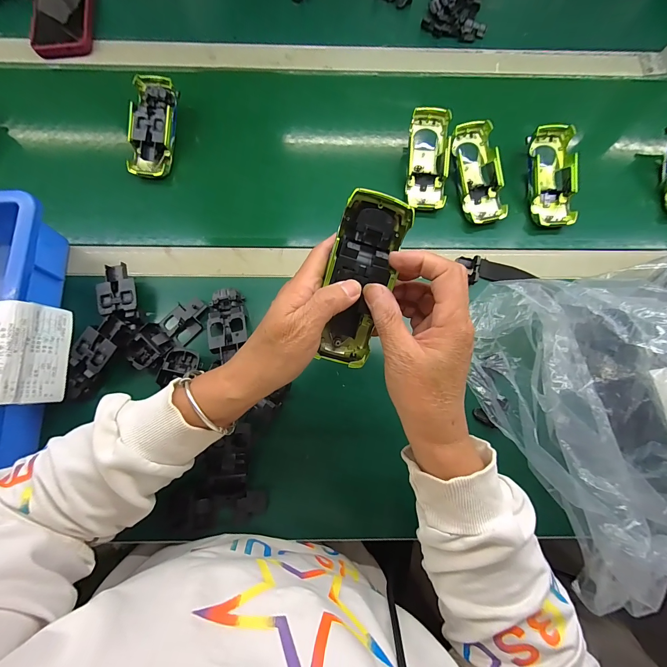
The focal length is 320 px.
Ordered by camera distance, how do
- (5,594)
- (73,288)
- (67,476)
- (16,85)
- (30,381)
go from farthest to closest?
(16,85)
(73,288)
(30,381)
(67,476)
(5,594)

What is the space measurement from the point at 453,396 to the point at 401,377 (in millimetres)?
37

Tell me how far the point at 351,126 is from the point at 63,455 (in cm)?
56.2

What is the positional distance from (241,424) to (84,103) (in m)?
0.62

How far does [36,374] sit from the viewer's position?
1.077 feet

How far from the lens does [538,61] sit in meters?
0.52

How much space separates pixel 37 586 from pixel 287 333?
0.706 feet

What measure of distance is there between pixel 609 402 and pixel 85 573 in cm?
51.7

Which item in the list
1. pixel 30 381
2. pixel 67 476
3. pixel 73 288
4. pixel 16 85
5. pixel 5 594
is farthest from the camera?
pixel 16 85

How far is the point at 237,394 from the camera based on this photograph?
234mm

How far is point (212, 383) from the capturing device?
24.2 cm

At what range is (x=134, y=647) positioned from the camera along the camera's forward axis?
0.17m

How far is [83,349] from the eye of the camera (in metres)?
0.36

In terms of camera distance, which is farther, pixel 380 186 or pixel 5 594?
pixel 380 186

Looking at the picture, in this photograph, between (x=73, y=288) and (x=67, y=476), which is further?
(x=73, y=288)

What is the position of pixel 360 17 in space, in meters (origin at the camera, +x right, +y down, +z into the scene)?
(0.046, -0.532, 0.539)

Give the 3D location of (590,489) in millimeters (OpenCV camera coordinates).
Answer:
(232, 141, 289)

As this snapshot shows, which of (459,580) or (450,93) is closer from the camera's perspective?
(459,580)

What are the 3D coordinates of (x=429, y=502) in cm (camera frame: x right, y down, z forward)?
(7.2, 12.8, 24.2)

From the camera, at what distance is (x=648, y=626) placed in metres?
1.17

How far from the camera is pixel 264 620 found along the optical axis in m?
0.21

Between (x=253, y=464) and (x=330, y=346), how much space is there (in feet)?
0.57

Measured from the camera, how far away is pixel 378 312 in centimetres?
23.6
